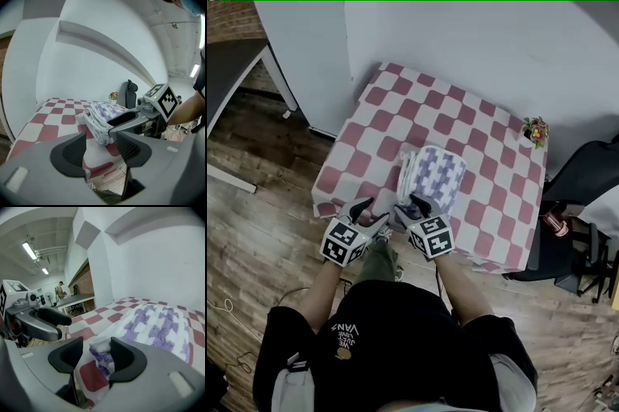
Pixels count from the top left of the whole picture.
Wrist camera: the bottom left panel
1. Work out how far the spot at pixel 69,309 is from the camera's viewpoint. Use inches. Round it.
Around 107 in
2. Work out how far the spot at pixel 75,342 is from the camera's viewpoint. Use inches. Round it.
Around 3 in
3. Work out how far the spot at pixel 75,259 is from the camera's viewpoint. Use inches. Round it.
Around 51 in
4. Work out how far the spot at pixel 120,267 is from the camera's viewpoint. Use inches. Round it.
Around 21 in
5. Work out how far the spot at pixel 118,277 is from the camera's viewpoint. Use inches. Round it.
Around 21 in
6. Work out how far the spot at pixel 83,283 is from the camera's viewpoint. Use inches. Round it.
Around 67 in
